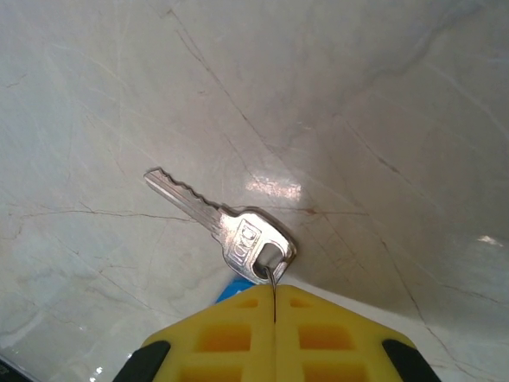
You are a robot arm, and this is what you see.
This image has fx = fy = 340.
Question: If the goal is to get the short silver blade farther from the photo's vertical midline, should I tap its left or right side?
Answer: right

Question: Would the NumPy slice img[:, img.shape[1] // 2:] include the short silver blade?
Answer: no

